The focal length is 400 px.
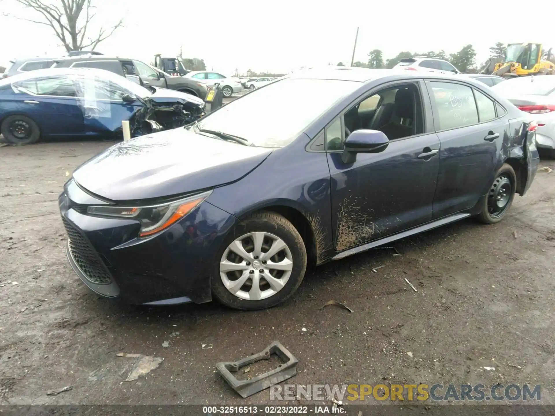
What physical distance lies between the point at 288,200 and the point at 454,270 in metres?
1.76

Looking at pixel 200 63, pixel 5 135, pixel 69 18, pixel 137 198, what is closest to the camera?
pixel 137 198

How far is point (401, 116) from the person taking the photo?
3.50 metres

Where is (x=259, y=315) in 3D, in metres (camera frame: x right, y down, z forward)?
(-0.13, 0.74, 2.78)

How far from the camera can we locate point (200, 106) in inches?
369

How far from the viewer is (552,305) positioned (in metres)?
2.99

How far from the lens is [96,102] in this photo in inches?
330

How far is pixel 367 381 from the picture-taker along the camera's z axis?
222cm

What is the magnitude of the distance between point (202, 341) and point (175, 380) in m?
0.34

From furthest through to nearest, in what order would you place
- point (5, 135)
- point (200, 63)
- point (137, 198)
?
point (200, 63) → point (5, 135) → point (137, 198)

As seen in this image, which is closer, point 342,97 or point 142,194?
point 142,194

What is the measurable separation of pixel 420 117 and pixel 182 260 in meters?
2.36

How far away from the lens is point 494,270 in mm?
3496

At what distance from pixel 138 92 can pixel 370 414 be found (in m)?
8.41

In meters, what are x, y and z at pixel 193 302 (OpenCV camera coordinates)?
(-0.56, 0.63, 2.65)

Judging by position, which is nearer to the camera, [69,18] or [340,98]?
[340,98]

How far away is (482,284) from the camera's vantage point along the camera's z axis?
325 centimetres

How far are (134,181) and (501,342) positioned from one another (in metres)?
2.55

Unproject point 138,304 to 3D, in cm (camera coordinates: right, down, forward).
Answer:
(-88, 61, 253)

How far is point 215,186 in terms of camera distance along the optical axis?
249 centimetres

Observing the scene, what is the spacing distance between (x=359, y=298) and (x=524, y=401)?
1179mm

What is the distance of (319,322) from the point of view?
107 inches
